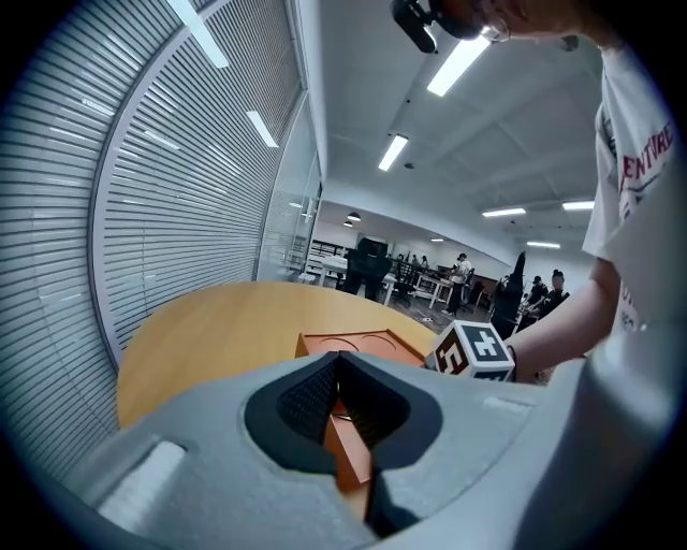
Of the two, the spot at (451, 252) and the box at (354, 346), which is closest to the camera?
box at (354, 346)
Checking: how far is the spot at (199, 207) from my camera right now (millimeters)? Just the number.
524
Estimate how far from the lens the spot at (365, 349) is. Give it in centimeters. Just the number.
31.6
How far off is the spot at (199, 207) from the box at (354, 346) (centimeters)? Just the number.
78.9
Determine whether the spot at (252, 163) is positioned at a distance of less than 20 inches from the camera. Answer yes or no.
No.
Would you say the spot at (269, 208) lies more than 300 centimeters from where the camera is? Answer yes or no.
No.
